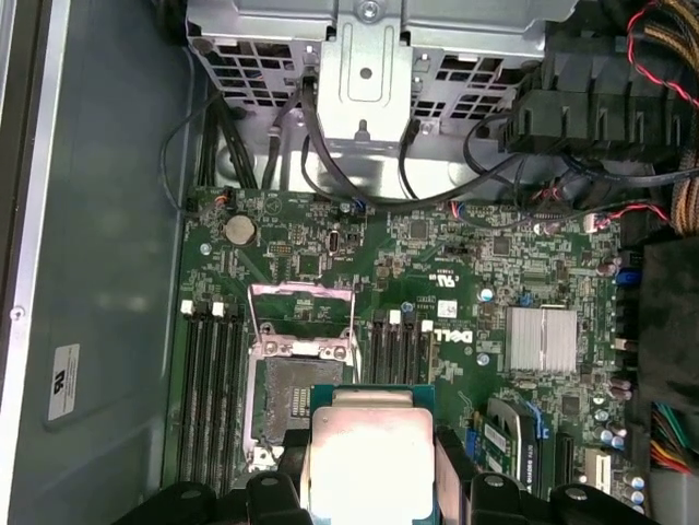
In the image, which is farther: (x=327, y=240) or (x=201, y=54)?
(x=327, y=240)

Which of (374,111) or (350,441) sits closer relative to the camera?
(350,441)

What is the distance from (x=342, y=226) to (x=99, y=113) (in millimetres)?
160

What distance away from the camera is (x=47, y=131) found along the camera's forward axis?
152 mm

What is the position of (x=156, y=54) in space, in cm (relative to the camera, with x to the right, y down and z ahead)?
(-10.8, -12.0, 24.3)

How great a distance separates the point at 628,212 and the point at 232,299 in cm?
27.8

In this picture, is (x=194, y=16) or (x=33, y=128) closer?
(x=33, y=128)

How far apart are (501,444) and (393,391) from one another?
0.375ft

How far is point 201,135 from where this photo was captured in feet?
1.054

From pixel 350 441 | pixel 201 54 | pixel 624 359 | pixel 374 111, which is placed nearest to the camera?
pixel 350 441

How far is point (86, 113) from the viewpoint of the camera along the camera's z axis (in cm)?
17.5

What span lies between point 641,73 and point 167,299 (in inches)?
12.12

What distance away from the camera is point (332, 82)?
0.738 feet

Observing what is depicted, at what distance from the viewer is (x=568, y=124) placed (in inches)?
9.11

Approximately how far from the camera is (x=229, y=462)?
0.287m

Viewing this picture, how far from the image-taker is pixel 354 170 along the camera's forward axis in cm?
31.8

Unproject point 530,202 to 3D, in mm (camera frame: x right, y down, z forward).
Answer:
(127, -44, 300)

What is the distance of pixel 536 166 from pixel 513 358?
0.437 feet

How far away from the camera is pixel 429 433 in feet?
0.489

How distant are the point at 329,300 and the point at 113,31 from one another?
0.624 feet

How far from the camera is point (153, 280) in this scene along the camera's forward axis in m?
0.263

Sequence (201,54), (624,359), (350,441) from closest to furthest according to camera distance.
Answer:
(350,441)
(201,54)
(624,359)

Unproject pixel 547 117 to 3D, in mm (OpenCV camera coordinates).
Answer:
(108, -80, 231)
